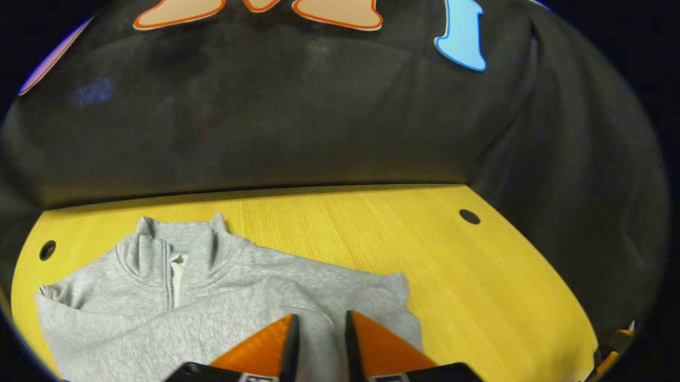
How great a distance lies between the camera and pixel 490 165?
1.675ft

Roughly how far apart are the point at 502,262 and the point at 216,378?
46.6 centimetres

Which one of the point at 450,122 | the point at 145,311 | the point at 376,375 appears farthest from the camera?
the point at 450,122

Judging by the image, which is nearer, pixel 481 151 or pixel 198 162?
pixel 198 162

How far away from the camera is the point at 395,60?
11.29 inches

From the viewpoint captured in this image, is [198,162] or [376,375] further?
[198,162]

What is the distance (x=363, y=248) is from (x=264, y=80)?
0.288 metres

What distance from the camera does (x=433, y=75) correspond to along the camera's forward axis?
31.6 centimetres

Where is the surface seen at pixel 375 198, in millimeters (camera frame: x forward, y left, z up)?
(423, -66, -16)

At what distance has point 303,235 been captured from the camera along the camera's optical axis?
0.309m

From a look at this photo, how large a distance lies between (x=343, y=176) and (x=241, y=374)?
0.367m

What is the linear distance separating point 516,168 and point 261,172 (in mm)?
593

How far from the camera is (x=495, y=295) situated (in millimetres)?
271

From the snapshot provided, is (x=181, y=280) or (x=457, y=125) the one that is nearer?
(x=181, y=280)

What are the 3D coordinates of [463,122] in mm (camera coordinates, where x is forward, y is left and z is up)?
(397, -244, 161)

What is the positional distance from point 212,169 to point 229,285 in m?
0.201

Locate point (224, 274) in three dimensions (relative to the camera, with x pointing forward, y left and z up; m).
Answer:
(0.208, 0.122, -0.098)

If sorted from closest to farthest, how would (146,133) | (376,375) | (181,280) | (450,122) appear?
1. (376,375)
2. (181,280)
3. (146,133)
4. (450,122)

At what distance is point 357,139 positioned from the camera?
14.05 inches

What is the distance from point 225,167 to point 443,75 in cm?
39.0

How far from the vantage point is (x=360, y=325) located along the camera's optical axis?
4.39 inches

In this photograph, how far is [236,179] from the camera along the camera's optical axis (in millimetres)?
335

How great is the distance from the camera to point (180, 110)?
0.787 ft
